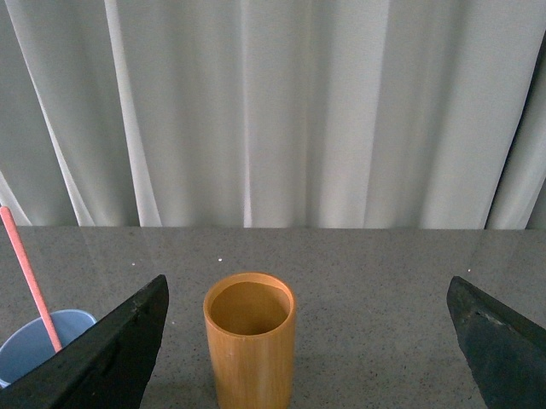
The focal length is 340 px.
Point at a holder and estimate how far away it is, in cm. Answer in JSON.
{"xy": [250, 340], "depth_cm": 26.7}
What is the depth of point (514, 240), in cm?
59.9
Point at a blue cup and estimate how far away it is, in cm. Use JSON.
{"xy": [39, 342], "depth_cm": 31.9}
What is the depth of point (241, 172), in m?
0.597
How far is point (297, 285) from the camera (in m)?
0.507
